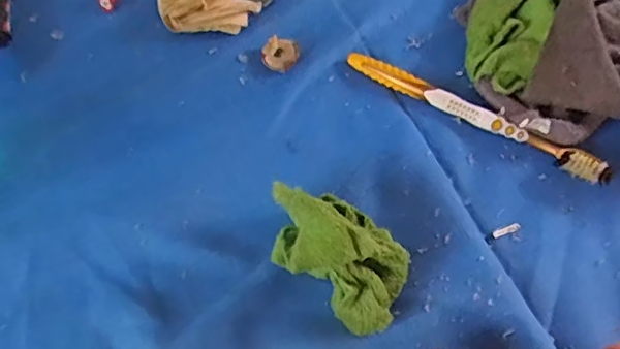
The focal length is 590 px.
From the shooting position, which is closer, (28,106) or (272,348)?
(272,348)

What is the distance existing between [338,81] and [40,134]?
0.202 meters

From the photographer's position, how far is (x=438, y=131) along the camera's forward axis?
38.7cm

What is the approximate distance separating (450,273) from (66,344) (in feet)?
0.695

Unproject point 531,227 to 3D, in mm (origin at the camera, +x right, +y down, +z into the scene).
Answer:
(133, 32, 350)

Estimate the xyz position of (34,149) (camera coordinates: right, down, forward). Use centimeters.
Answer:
(-17.6, -1.6, 37.4)

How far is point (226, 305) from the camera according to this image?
1.060 ft

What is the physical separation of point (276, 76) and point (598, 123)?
21.8cm

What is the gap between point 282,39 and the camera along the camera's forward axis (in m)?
0.421

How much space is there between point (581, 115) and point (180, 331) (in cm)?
28.5

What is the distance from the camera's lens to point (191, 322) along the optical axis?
0.316 m

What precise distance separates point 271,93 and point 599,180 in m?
0.218

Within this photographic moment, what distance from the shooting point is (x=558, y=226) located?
0.352 meters

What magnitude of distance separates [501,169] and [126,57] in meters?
0.271

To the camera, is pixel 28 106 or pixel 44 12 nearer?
pixel 28 106

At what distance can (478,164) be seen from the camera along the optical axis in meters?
0.375

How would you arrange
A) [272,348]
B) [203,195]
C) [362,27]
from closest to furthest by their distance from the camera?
[272,348] → [203,195] → [362,27]

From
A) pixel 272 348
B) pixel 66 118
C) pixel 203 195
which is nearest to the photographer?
pixel 272 348

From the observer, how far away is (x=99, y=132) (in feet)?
1.250

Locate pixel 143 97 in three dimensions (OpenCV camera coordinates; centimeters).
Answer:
(-11.4, -5.3, 40.0)

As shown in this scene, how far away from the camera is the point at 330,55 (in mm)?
421

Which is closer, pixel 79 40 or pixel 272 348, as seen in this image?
pixel 272 348

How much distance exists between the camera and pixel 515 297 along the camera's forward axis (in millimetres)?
321
